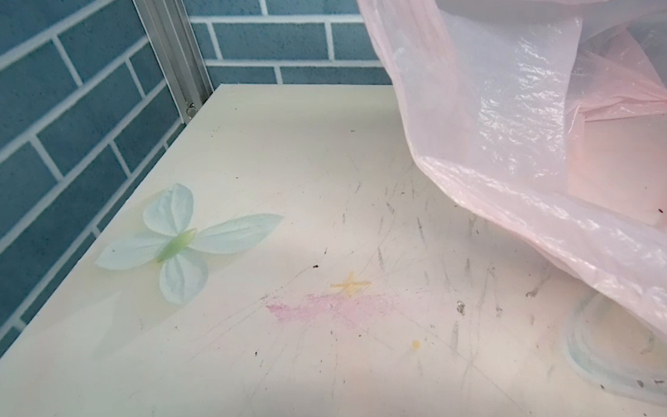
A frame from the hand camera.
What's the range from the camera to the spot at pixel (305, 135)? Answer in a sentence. The spot at pixel (305, 135) is at a depth of 37.6 cm.
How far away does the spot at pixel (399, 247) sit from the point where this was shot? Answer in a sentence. The spot at pixel (399, 247) appears at a camera distance of 26.1 cm.
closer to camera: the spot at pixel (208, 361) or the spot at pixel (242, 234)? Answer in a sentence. Of the spot at pixel (208, 361) and the spot at pixel (242, 234), the shallower in depth is the spot at pixel (208, 361).
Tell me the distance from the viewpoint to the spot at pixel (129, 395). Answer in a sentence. From the viewpoint of this photo, the spot at pixel (129, 395) is 21.4 cm away.
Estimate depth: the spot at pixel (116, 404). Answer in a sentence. The spot at pixel (116, 404) sits 21.1 cm from the camera.
